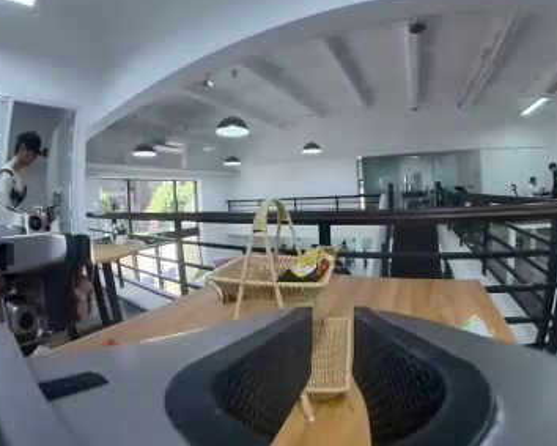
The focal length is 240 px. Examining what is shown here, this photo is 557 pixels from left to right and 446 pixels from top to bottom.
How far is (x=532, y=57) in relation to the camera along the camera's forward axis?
6.639 ft

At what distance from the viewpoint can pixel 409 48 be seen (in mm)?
2905

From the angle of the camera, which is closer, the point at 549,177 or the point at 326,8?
the point at 326,8

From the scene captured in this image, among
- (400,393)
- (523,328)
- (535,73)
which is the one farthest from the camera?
(535,73)

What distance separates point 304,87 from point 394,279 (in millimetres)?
5430

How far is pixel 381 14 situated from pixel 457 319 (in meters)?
1.578

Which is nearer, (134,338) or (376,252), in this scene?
(134,338)

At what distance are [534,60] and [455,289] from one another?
5.074m

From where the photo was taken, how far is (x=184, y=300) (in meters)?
0.840

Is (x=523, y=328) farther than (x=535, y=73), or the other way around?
(x=535, y=73)

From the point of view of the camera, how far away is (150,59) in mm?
2013

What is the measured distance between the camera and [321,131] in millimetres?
6242

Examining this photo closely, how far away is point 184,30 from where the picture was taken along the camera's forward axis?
1719 mm

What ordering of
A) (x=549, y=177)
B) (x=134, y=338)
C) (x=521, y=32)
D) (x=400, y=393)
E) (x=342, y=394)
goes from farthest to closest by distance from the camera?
(x=549, y=177), (x=521, y=32), (x=134, y=338), (x=342, y=394), (x=400, y=393)

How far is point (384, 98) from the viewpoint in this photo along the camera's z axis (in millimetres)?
5100

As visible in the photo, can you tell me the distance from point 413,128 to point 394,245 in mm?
3027

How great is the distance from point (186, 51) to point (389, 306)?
7.433ft

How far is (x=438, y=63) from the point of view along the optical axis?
10.848ft

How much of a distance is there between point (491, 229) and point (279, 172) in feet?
18.474

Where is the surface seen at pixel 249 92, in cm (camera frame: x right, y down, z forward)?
(-76.7, -297.6, 508.1)

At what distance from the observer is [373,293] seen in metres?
0.757

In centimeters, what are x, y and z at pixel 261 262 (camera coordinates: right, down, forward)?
(-3.6, 8.5, 52.3)

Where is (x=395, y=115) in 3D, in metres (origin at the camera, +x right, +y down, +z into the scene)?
(2.944, -2.745, 5.208)
